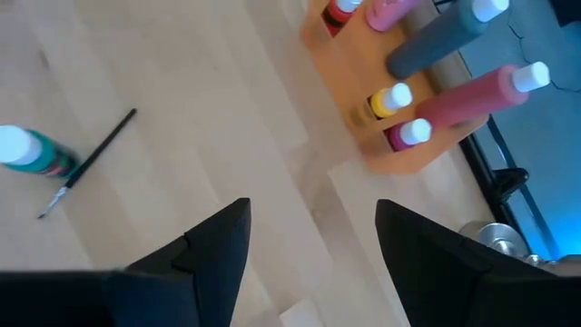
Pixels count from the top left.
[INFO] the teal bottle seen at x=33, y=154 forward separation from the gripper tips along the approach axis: 11.1 centimeters
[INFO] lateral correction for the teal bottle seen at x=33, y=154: left
